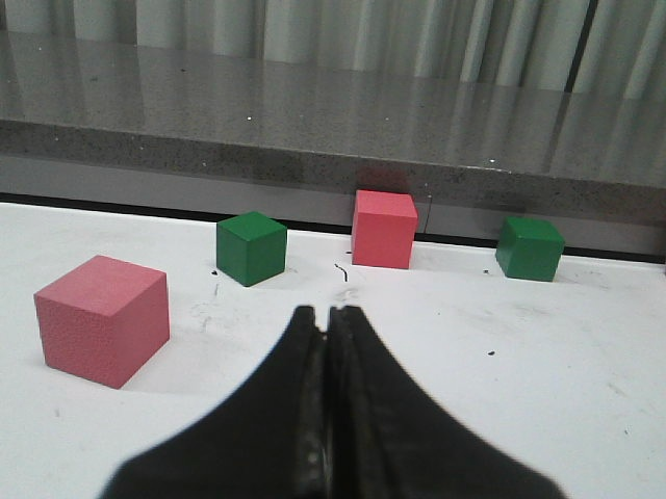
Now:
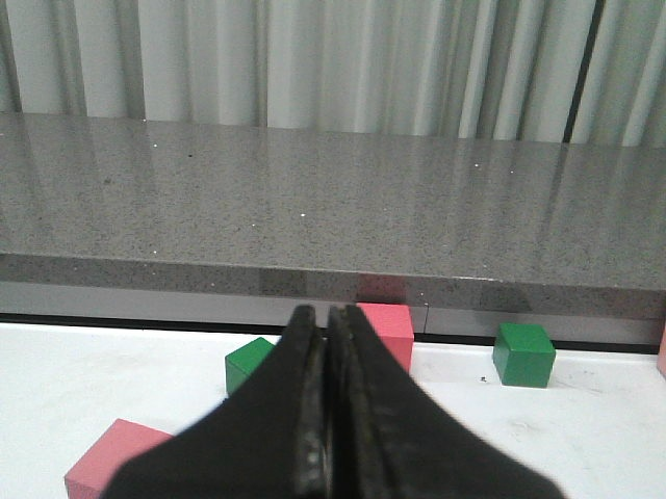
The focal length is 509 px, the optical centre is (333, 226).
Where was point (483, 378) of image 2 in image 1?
[486, 271]
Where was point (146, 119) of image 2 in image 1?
[137, 44]
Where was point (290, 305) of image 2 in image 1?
[287, 194]
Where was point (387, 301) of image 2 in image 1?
[389, 191]
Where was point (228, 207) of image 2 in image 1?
[222, 105]
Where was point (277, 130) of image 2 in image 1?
[273, 62]
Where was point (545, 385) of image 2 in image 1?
[551, 279]
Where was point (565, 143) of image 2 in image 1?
[568, 92]
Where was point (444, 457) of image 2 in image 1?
on the gripper
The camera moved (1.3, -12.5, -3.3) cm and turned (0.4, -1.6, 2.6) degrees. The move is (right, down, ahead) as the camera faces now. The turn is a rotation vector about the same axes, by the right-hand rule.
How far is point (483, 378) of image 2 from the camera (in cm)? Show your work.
Match in image 1: (486, 271)
Lens distortion: small
Without the rotation = (486, 271) rotated by (-0.4, 1.6, -2.6) degrees = (504, 268)
Parallax in y = 268 − 378 = -110 px
Pixels from centre = 268 − 226 = 42 px
Depth = (focal length × move down − pixels from centre × move ahead) / parallax = (509 × (-12.5) − 42 × (-3.3)) / (-110) = (-6362.5 − (-138.6)) / (-110) = -6223.9 / (-110) = 56.6 cm
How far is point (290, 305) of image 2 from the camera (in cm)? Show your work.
Match in image 1: (287, 194)
Lens distortion: small
Without the rotation = (287, 194) rotated by (-0.4, 1.6, -2.6) degrees = (300, 199)
Parallax in y = 199 − 305 = -106 px
Pixels from centre = 199 − 226 = -27 px
Depth = (focal length × move down − pixels from centre × move ahead) / parallax = (509 × (-12.5) − (-27) × (-3.3)) / (-106) = (-6362.5 − 89.1) / (-106) = -6451.6 / (-106) = 60.9 cm
